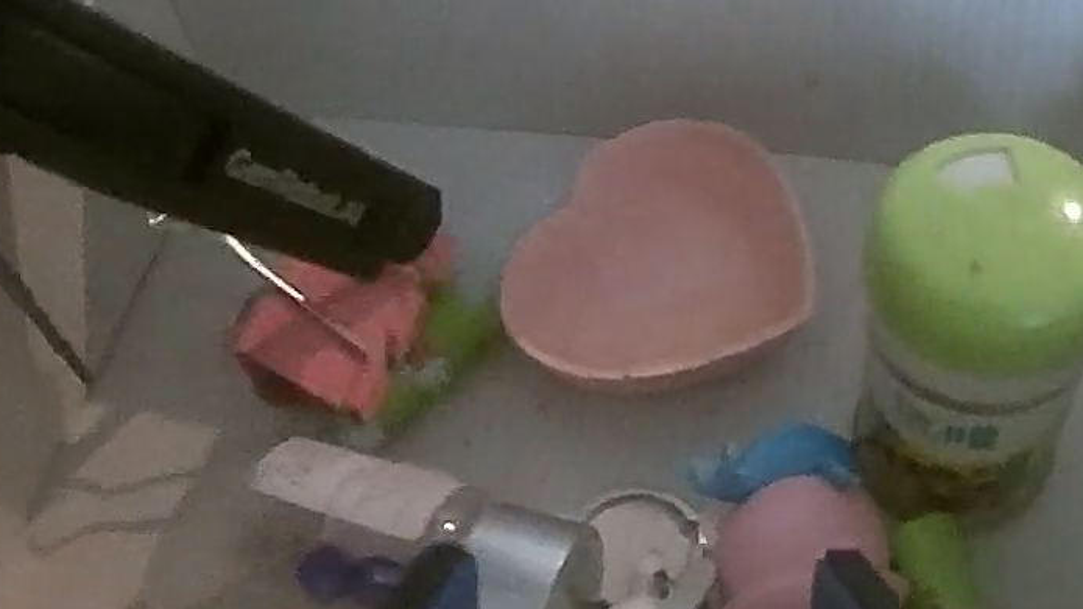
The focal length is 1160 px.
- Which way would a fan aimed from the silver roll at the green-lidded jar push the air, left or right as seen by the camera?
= right
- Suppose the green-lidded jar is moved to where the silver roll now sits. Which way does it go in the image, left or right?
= left
